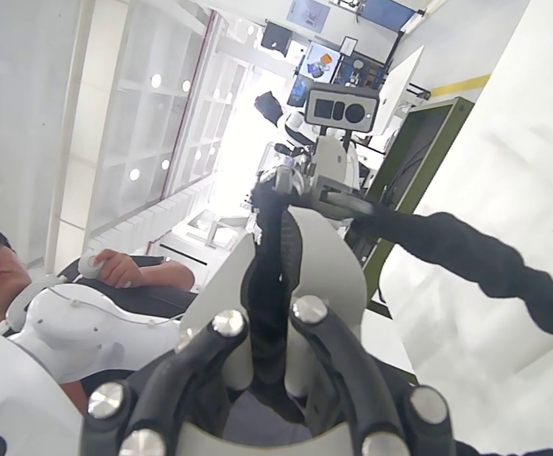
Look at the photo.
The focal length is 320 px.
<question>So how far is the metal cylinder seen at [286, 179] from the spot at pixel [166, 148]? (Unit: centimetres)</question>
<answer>669.1</answer>
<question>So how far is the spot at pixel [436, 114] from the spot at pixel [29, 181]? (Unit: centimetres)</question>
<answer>469.1</answer>
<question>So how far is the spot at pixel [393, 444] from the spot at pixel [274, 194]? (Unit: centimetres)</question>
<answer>9.3</answer>
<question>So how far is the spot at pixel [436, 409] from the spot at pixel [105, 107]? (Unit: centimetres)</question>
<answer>471.8</answer>
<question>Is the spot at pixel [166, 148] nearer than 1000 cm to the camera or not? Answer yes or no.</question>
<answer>yes</answer>
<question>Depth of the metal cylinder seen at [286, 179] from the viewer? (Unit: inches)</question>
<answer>5.2</answer>
